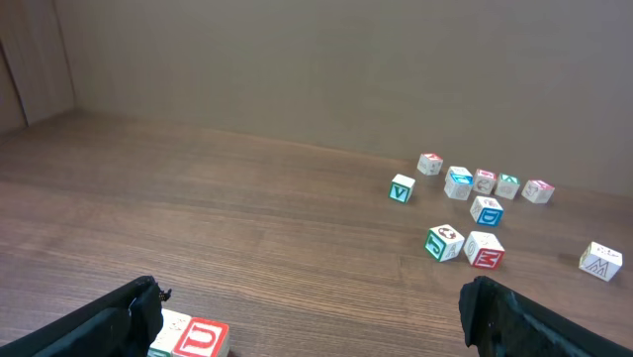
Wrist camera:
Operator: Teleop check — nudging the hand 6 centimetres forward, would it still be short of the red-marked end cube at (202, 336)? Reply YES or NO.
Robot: YES
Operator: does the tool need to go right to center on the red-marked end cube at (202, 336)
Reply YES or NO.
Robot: NO
